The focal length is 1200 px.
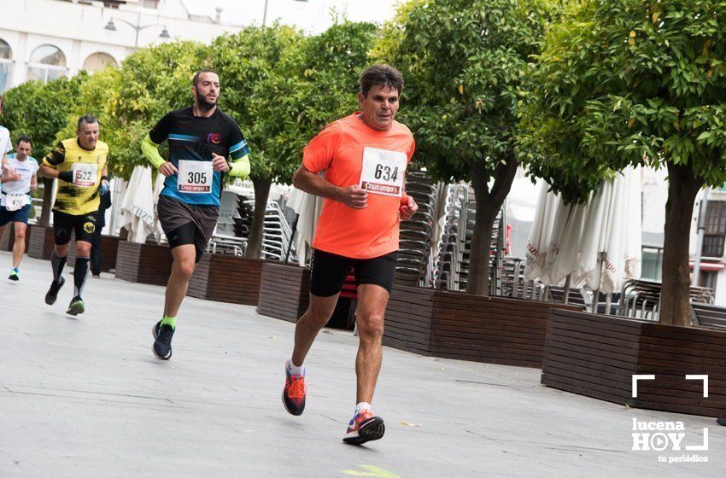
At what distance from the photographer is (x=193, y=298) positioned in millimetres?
22062

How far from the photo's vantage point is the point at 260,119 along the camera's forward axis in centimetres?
2244

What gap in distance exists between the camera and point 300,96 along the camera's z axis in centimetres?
1970

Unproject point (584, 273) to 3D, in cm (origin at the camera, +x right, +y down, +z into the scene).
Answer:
(291, 45, 1581)

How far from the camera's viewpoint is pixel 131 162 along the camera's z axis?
2708 centimetres

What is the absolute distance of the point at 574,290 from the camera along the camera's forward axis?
2330 centimetres

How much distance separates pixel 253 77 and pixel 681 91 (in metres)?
14.7

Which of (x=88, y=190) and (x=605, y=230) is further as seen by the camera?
(x=605, y=230)

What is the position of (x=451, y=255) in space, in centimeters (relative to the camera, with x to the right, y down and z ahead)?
(142, 27, 1938)

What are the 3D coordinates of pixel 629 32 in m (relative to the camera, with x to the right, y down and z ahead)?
(2.25, -1.74, 10.14)

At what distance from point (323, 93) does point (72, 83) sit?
26510 mm

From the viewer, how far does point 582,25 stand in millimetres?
10539

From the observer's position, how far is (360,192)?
21.4 ft

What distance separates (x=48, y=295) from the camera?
12867mm

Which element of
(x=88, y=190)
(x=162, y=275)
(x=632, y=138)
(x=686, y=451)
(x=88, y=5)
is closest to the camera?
(x=686, y=451)

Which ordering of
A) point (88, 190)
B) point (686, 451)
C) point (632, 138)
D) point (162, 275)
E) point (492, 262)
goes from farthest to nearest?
point (162, 275) > point (492, 262) > point (88, 190) > point (632, 138) > point (686, 451)

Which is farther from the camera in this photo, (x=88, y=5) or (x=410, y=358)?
(x=88, y=5)

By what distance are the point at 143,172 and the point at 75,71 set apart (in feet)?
164

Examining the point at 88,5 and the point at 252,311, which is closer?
the point at 252,311

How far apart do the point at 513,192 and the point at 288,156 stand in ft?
17.0

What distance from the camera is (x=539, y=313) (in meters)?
14.3

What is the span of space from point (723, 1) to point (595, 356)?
334cm

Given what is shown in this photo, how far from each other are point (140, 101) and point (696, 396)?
2050cm
